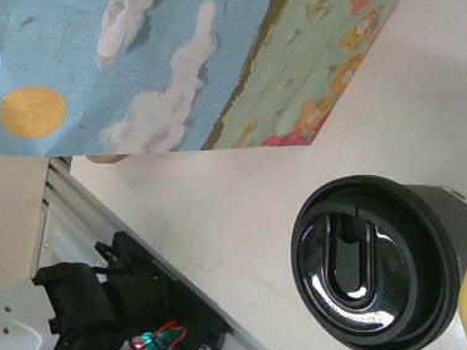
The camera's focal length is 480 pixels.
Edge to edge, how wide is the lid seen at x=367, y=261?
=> ~7.7 cm
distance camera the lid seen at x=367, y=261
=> ~22.6 cm
